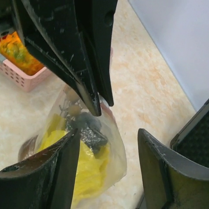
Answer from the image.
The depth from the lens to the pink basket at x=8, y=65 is 0.37 m.
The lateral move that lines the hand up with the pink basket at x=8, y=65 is 0.21 m left.
